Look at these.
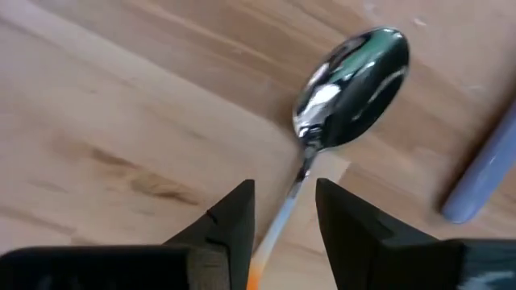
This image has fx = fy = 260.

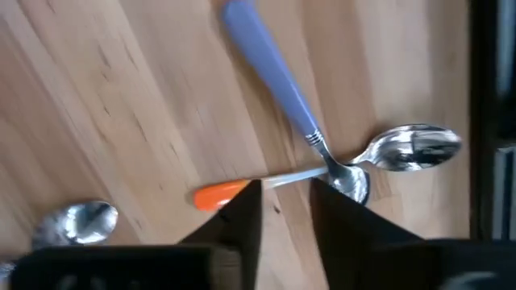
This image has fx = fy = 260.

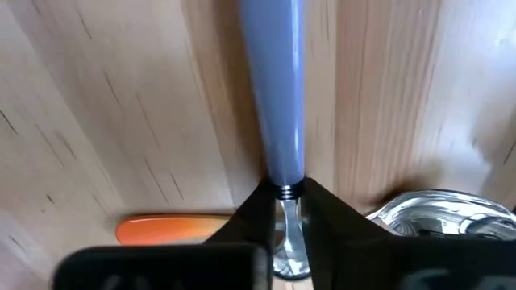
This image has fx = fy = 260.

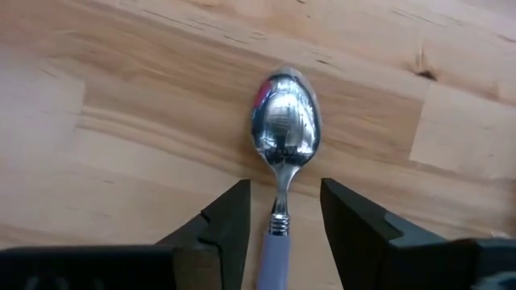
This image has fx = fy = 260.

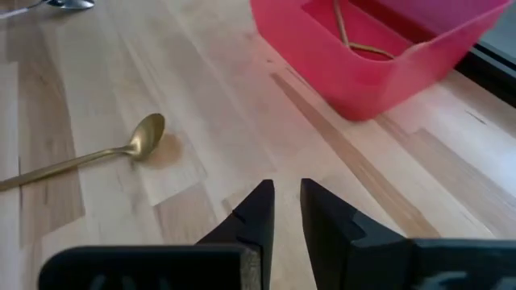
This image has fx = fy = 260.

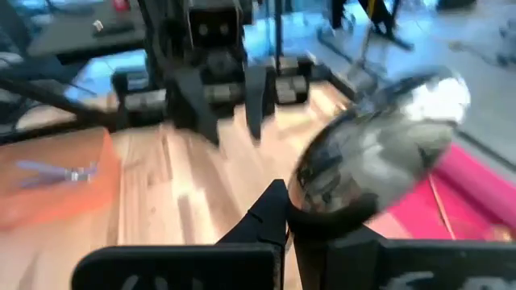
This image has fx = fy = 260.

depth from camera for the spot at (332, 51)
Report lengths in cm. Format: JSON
{"answer_cm": 288.3}

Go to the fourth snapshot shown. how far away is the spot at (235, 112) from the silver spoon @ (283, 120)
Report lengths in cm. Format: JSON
{"answer_cm": 2.6}

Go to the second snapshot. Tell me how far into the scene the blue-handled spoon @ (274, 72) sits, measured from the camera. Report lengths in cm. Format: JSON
{"answer_cm": 15.6}

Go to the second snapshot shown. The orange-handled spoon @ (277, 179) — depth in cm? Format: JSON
{"answer_cm": 18.8}

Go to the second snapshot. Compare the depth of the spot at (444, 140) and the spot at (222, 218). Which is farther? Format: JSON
{"answer": "spot at (444, 140)"}

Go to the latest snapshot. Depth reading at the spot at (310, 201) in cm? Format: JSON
{"answer_cm": 6.9}

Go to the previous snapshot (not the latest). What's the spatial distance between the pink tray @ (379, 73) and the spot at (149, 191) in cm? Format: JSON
{"answer_cm": 17.5}

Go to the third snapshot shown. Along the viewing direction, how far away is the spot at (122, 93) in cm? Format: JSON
{"answer_cm": 8.8}

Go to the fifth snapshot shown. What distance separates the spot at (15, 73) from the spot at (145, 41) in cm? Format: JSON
{"answer_cm": 14.0}

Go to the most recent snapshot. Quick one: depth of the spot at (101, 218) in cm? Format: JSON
{"answer_cm": 39.4}

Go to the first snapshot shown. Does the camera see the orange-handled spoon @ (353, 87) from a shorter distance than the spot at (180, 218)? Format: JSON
{"answer": true}

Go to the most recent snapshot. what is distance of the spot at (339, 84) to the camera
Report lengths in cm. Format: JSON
{"answer_cm": 63.7}

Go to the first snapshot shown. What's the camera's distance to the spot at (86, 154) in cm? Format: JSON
{"answer_cm": 11.7}

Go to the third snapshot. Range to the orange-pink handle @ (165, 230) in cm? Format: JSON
{"answer_cm": 12.5}

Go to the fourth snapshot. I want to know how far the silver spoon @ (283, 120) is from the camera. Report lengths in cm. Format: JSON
{"answer_cm": 12.4}

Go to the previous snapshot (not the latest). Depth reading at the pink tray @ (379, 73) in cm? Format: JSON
{"answer_cm": 15.8}

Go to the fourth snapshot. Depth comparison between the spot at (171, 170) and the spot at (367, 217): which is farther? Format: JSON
{"answer": "spot at (171, 170)"}

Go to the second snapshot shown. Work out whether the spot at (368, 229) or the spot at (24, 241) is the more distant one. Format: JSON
{"answer": "spot at (24, 241)"}

